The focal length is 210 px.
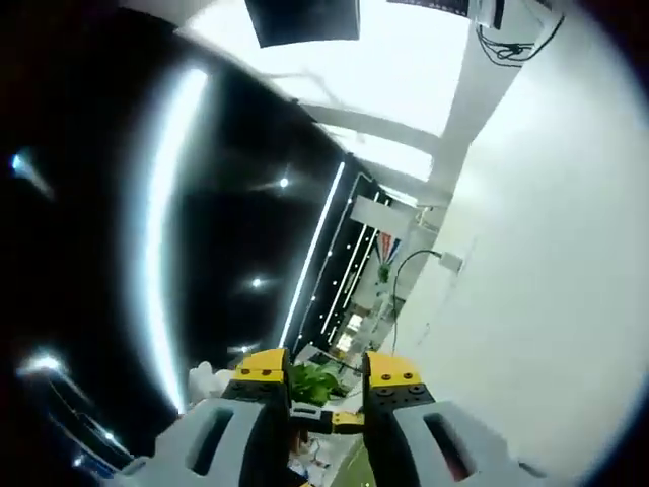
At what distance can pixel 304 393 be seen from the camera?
21.65 inches

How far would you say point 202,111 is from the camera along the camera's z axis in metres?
1.466

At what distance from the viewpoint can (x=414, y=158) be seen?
9.375ft

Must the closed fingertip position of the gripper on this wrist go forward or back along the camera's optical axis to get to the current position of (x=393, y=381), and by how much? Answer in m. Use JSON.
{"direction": "back", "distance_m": 0.055}

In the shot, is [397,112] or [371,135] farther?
[371,135]

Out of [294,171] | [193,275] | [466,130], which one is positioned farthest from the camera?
[294,171]

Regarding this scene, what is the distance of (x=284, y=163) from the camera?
113.03 inches

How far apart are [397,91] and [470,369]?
1781 mm

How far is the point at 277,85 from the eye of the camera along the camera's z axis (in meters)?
1.792

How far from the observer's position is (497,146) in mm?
384

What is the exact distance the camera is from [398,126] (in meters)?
1.945

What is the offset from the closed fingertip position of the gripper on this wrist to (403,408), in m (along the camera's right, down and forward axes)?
(0.010, -0.003, -0.074)

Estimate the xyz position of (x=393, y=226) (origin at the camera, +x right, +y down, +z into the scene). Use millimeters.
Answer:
(1449, -607, 5392)

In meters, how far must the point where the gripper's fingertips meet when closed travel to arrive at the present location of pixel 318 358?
4.354

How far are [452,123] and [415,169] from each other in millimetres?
2186

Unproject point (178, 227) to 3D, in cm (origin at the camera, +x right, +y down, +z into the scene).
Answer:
(-171.5, -24.4, 185.2)

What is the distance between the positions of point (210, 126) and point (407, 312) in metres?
2.360

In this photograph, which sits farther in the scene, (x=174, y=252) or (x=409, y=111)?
(x=174, y=252)

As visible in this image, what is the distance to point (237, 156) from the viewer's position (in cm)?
216.0

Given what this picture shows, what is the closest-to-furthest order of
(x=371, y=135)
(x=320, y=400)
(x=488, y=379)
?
(x=488, y=379) < (x=320, y=400) < (x=371, y=135)

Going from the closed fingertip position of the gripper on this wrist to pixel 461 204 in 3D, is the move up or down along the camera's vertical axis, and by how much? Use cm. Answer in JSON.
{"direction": "up", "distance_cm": 21.6}

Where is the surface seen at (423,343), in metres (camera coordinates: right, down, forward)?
(0.199, 0.217, 0.440)

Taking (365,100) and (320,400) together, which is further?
(365,100)

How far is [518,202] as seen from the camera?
0.228 metres

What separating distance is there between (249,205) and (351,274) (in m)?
3.825

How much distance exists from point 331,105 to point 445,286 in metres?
2.313

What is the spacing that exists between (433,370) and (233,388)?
0.342 metres
